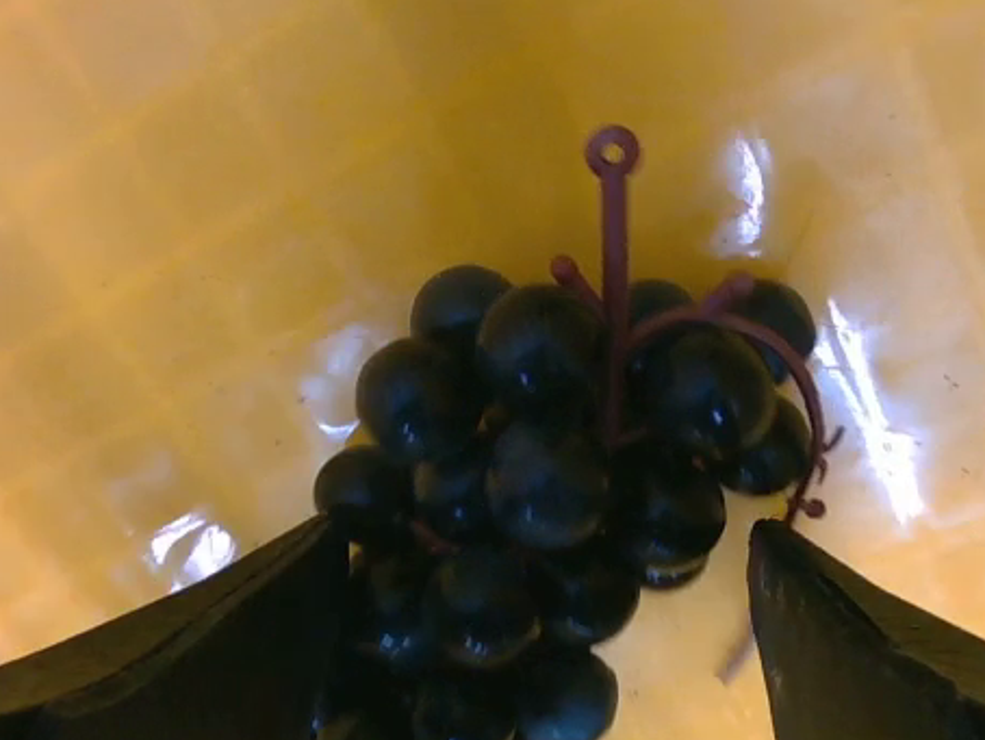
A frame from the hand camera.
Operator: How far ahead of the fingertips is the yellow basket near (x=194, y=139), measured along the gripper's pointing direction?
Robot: 4.3 cm
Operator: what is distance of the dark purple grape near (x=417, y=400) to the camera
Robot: 12.2 cm
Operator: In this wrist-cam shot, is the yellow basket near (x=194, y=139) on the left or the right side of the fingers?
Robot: left
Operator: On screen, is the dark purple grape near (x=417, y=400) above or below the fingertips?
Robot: above
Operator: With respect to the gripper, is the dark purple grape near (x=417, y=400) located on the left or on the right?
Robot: left
